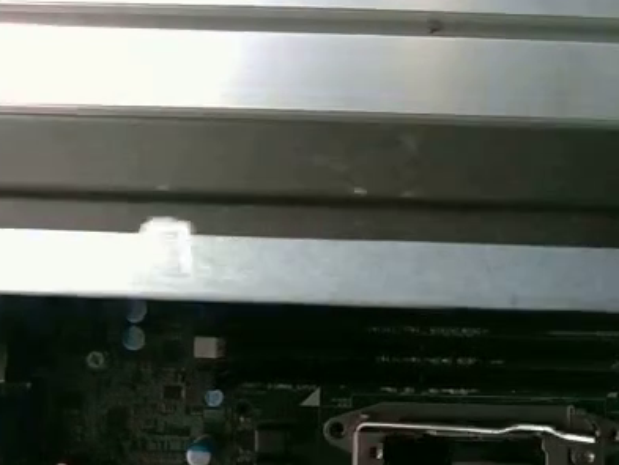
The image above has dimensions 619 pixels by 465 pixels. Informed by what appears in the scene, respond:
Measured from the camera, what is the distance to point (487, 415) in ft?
0.669

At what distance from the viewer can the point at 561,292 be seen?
0.061 metres

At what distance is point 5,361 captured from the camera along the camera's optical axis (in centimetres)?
19.7

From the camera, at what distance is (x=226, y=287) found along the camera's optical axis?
65 mm

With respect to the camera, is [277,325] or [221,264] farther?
[277,325]

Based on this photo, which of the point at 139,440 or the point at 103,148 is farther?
the point at 139,440

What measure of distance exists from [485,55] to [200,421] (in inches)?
6.59

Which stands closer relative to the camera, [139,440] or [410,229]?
[410,229]

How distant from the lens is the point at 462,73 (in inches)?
9.16

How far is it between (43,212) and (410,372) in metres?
0.162

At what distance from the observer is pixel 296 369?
212 millimetres

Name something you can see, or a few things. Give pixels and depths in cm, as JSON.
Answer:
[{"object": "cpu cover", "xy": [474, 443], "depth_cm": 20.2}]

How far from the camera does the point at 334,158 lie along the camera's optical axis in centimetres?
6.3

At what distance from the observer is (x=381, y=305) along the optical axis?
0.063m

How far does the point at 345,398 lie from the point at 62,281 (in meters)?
0.157

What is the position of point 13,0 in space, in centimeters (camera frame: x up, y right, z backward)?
(9.0, -11.5, -25.3)

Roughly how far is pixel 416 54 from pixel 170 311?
13.0 centimetres

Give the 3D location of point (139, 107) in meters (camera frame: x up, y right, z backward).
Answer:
(0.047, -0.064, -0.245)
